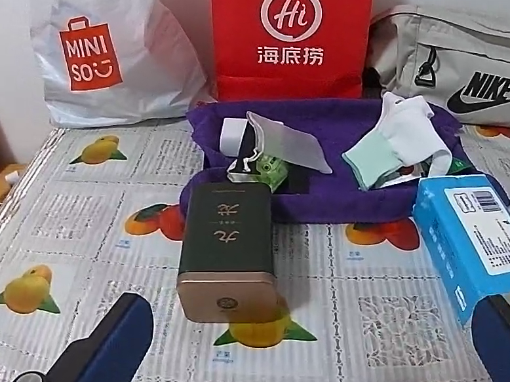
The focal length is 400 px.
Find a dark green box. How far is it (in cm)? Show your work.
Pixel: (225, 248)
Edge pixels: (179, 259), (272, 249)
Size in pixels = √((272 − 179)² + (259 − 249)²) = 94 px
True size ≈ 7.8 cm
Distance from the camera = focal length × true size / size in pixels = 400 × 7.8 / 94 = 33.2 cm
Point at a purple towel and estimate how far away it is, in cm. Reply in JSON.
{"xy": [320, 130], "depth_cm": 57.9}
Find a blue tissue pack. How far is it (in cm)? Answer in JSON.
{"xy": [484, 242], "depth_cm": 35.8}
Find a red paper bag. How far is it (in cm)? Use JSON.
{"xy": [294, 19], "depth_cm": 53.5}
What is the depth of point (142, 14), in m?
0.44
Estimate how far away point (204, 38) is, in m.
0.65
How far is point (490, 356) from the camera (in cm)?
9.9
